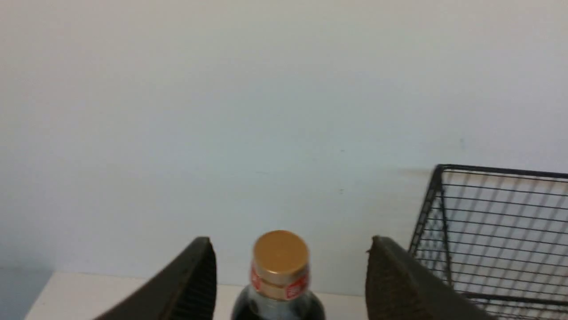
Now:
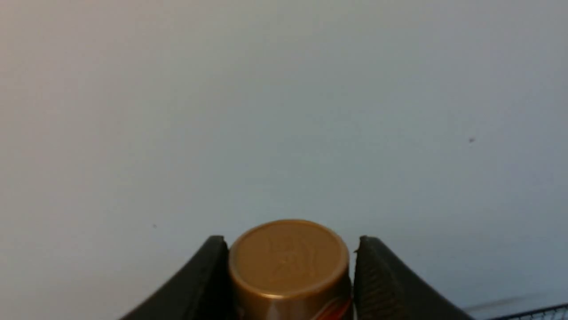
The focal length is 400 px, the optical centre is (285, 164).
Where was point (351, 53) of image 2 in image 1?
out of view
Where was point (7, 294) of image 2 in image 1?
[288, 22]
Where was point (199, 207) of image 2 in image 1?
out of view
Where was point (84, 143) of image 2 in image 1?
out of view
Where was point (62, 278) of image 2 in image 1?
[341, 17]
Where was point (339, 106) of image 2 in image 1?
out of view
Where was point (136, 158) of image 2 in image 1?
out of view
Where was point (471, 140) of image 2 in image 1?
out of view
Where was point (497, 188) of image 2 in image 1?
out of view
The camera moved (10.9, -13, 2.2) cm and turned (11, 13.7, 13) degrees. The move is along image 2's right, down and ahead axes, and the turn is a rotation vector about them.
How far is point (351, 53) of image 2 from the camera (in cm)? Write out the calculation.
In image 1: out of view, so can't triangulate
Depth ≈ 26.7 cm
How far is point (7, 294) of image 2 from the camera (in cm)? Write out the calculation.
In image 1: (288, 22)
Lens distortion: small
Without the rotation = (288, 22) rotated by (-11, -13.7, -13) degrees = (170, 114)
Shift in y = 114 - 294 = -180 px
Pixels from centre = 114 - 164 = -50 px
Depth = (focal length · move down - pixels from centre · move ahead) / shift = (400 · (-13) - (-50) · 2.2) / (-180) = (-5200 - (-110)) / (-180) = -5090 / (-180) = 28.3 cm
